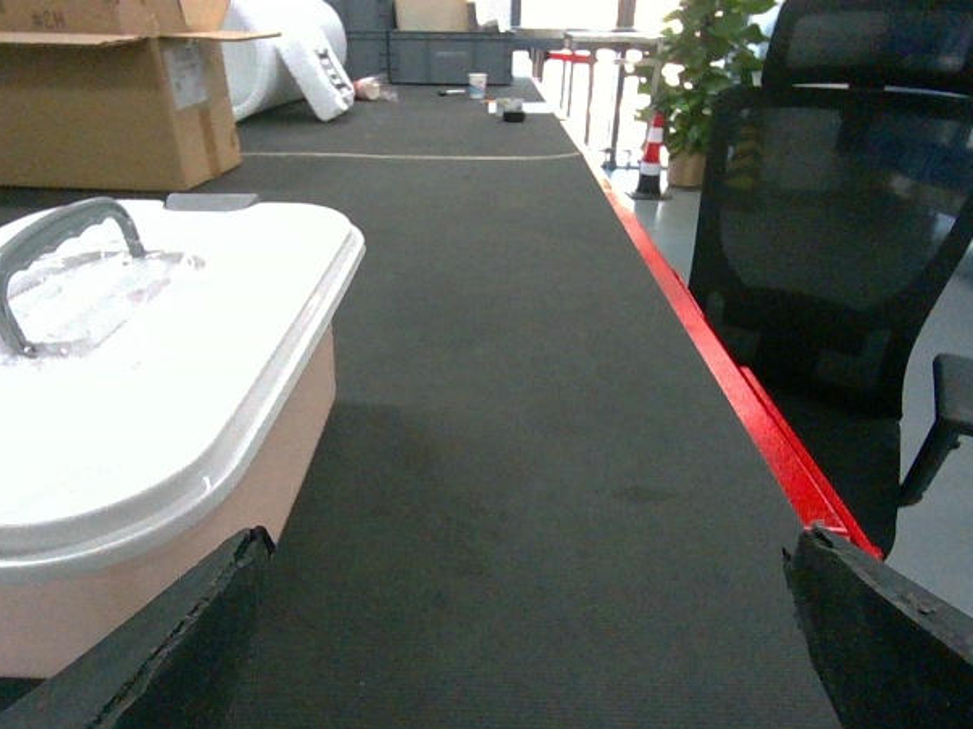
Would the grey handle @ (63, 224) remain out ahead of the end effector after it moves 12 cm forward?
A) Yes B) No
A)
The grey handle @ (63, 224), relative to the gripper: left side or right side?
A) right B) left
B)
